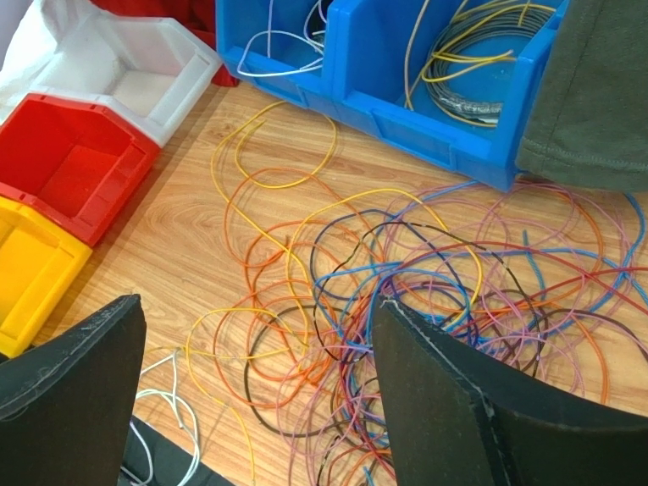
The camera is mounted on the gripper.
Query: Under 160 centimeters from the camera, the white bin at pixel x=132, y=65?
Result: Yes
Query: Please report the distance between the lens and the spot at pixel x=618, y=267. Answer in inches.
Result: Approx. 14.4 inches
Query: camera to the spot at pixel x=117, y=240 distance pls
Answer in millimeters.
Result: Approx. 522 millimeters
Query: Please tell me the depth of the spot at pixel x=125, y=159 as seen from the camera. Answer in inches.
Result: Approx. 20.3 inches
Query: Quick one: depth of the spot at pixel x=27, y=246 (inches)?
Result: Approx. 22.0 inches
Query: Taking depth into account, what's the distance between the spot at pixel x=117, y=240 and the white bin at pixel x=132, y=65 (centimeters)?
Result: Approx. 25.3 centimeters
